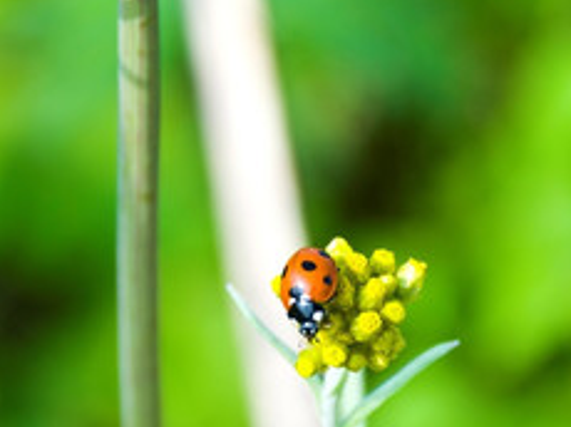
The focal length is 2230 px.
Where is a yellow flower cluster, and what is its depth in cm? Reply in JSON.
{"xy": [363, 311], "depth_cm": 15.6}
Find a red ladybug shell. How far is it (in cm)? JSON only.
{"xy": [309, 289], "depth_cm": 16.5}
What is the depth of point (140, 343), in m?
0.16
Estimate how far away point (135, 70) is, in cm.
15.2
